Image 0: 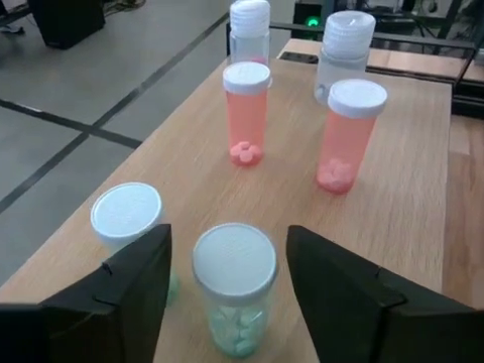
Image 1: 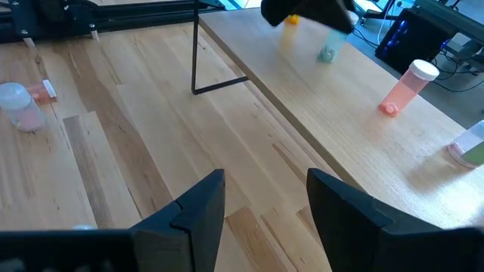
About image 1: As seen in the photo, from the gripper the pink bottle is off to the right.
